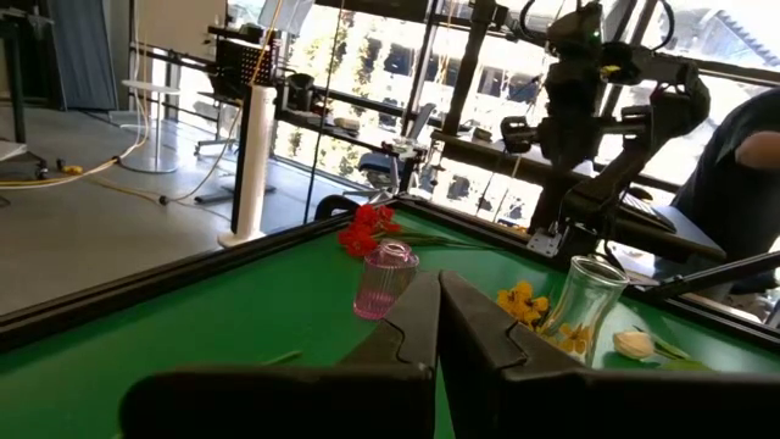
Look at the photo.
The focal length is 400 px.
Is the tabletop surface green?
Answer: Yes, it's green.
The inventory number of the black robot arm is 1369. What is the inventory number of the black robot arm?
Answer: It's 1369.
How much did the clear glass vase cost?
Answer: The photo doesn't show what the clear glass vase cost, so I can't tell.
Are my finger tips less than 66 cm off from the pink vase located at (386, 281)?
Answer: Yes.
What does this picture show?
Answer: A dark gripper reaches over a green table holding a pink vase, a clear glass vase and red, yellow and white flowers, with a black robot arm, a person and large windows behind.
